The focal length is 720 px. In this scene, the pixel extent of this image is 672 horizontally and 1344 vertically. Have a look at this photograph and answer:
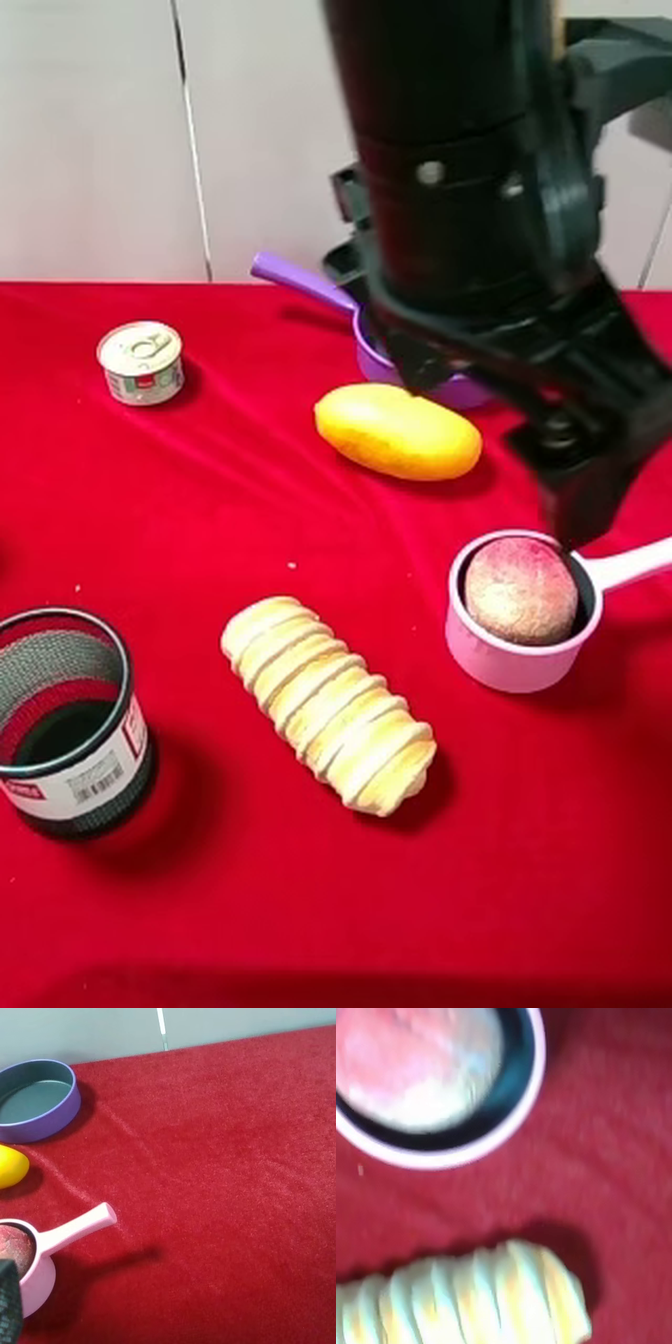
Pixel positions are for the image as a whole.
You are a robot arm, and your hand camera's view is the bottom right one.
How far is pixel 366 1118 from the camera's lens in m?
0.27

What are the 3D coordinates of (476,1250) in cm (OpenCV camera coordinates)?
(-1.3, 3.4, 33.6)

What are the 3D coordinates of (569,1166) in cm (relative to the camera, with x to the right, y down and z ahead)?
(3.0, -0.4, 33.5)

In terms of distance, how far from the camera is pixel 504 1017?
29.5 cm

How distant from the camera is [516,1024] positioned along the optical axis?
29.2 cm

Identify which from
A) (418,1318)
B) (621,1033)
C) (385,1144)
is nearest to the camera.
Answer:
(385,1144)

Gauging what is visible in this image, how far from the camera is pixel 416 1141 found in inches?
10.97

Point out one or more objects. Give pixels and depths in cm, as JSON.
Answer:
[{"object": "container", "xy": [525, 1087], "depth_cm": 28.5}]

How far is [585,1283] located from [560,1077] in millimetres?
98

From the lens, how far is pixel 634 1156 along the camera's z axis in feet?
1.11

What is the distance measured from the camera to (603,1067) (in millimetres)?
330

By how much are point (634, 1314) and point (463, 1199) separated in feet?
0.33

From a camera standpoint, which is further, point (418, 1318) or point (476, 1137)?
point (418, 1318)

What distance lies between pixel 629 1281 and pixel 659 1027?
0.390 ft

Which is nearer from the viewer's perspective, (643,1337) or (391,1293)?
(391,1293)

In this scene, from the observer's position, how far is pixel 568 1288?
31.1 centimetres

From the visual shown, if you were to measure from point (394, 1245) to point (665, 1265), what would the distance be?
0.13 m

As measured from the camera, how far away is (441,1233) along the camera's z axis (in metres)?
0.33
